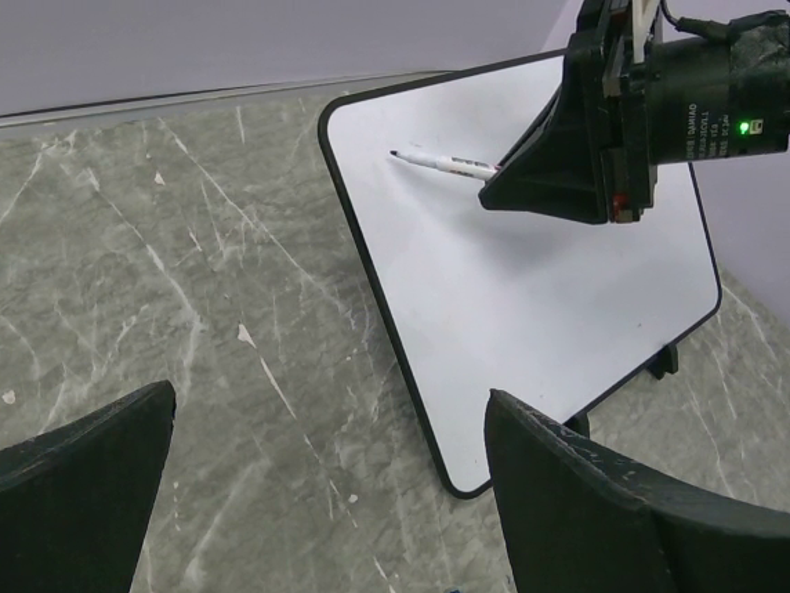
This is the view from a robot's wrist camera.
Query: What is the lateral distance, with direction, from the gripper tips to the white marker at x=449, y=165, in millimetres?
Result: right: 66
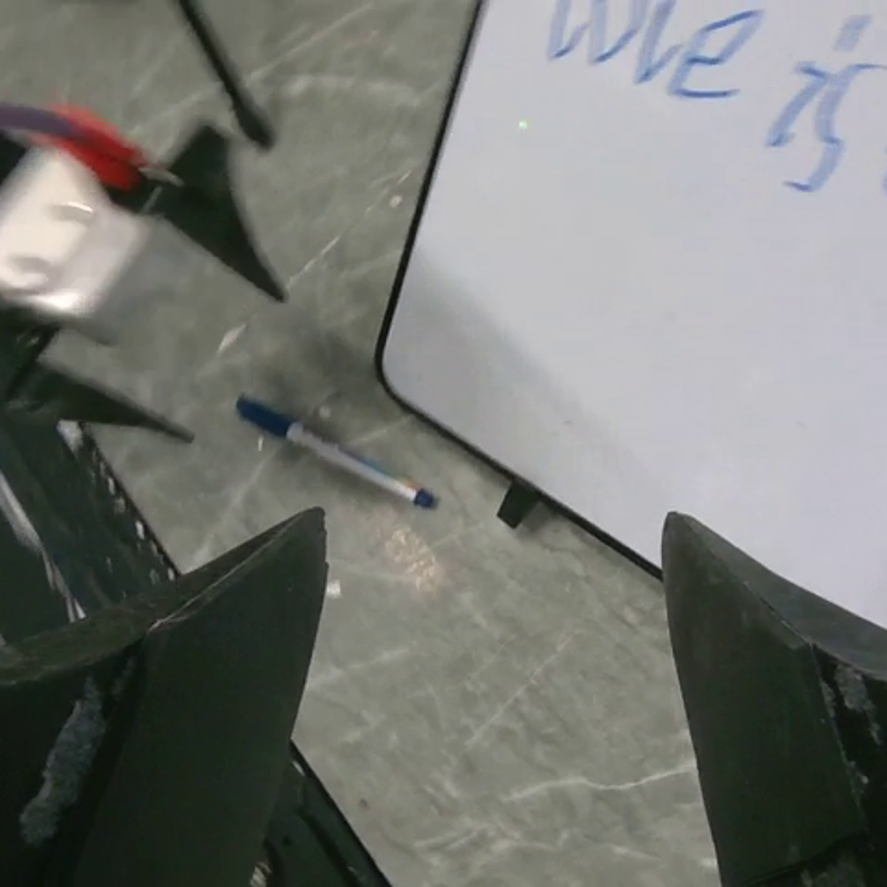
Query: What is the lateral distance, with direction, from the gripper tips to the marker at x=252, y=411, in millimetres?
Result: left: 162
